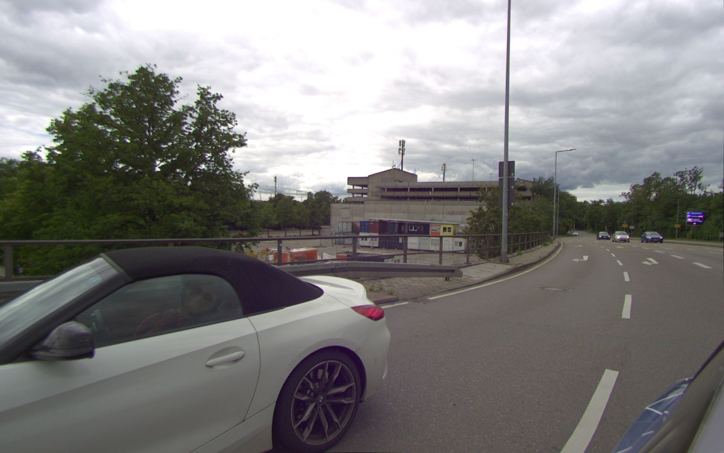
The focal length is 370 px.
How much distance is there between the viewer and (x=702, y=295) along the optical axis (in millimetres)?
8415

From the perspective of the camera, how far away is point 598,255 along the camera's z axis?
2085cm

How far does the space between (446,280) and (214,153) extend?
1350 centimetres

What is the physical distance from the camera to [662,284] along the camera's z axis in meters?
10.1

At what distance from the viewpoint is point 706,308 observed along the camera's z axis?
7011 mm

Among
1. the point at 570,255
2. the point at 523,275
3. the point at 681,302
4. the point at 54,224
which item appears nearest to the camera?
the point at 681,302

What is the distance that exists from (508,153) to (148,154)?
14941 millimetres

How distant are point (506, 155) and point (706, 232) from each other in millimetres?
77356

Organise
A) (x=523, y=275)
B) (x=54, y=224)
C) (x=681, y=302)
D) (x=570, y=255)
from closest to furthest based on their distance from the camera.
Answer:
(x=681, y=302)
(x=523, y=275)
(x=54, y=224)
(x=570, y=255)

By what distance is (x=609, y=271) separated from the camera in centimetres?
1324

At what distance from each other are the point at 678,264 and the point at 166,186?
72.4ft

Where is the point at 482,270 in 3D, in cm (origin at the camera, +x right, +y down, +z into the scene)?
(413, 151, 1229)

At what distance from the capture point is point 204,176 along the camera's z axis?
57.9 ft

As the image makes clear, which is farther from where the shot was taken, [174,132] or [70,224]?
[174,132]

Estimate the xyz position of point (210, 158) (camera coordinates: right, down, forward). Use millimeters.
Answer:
(-7516, -3139, 19248)

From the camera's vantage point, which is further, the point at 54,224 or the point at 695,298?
the point at 54,224

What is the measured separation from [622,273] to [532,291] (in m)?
6.10

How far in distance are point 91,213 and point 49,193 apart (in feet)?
17.5

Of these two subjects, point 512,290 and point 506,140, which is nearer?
point 512,290

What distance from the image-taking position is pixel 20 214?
61.8 feet

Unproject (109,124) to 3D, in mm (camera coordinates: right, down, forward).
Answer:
(-10780, -4073, 16284)

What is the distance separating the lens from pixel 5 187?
25.9m

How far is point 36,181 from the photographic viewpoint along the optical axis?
787 inches
